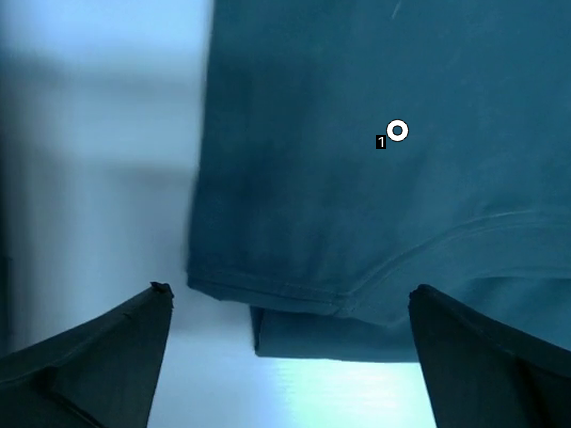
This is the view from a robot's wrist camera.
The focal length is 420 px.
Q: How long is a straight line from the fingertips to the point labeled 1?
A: About 10.8 centimetres
